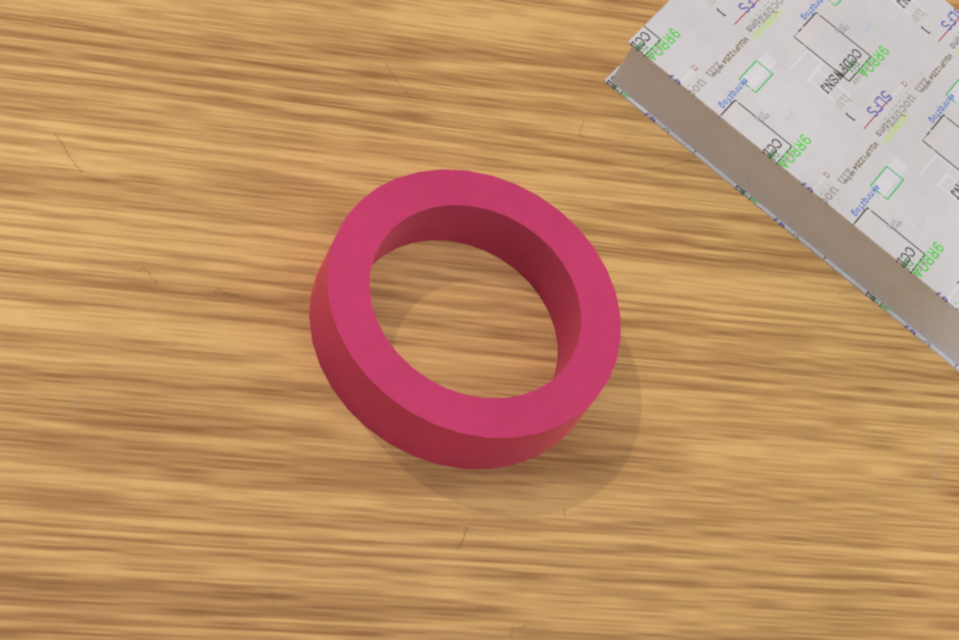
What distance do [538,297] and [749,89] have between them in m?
0.12

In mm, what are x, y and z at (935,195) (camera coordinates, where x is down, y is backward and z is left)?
(-47, -846, -174)

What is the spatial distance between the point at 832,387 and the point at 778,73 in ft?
0.41

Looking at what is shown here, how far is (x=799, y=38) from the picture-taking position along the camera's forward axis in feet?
2.83

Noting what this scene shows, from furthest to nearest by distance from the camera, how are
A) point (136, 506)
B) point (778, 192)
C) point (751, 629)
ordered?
point (778, 192) → point (751, 629) → point (136, 506)

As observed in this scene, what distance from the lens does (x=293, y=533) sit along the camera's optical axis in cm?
71.9

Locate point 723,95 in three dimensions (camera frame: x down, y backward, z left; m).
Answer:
(-0.085, -0.837, -0.092)

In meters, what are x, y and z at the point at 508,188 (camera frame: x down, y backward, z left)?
(-0.047, -0.786, -0.010)

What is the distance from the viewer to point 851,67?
86.5 cm

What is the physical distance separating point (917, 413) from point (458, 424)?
194 millimetres

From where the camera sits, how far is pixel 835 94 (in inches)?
33.68

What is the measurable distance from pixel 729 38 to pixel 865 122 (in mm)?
62

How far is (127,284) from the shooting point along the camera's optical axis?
29.35 inches

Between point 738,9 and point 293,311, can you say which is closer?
point 293,311

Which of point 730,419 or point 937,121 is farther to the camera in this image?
point 937,121

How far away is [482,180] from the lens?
784mm

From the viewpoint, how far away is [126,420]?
28.36 inches

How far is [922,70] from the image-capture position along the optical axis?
87.7cm

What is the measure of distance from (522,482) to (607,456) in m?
0.04

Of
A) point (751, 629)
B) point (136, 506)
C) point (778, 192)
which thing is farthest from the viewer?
point (778, 192)

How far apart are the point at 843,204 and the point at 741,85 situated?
60 millimetres

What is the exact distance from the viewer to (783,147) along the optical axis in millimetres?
833

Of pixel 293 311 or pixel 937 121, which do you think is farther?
pixel 937 121
